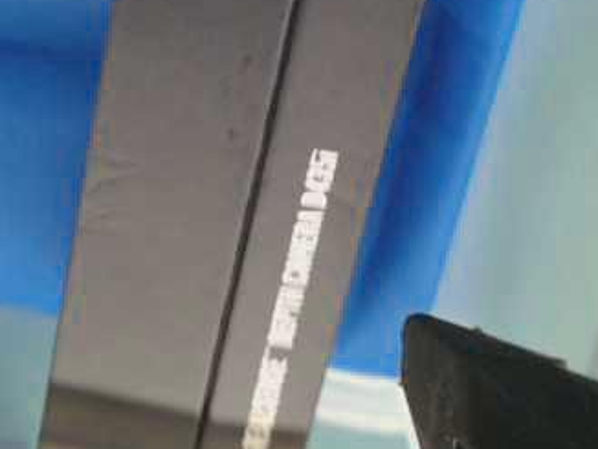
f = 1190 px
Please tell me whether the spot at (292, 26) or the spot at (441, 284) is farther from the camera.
The spot at (441, 284).
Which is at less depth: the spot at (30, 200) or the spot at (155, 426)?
The spot at (155, 426).
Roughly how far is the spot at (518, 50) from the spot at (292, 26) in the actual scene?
~95 millimetres.
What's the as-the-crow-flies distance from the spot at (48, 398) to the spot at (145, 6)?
~77 millimetres.
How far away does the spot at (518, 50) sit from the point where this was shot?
~285 millimetres.
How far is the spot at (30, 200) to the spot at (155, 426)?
~97 millimetres.
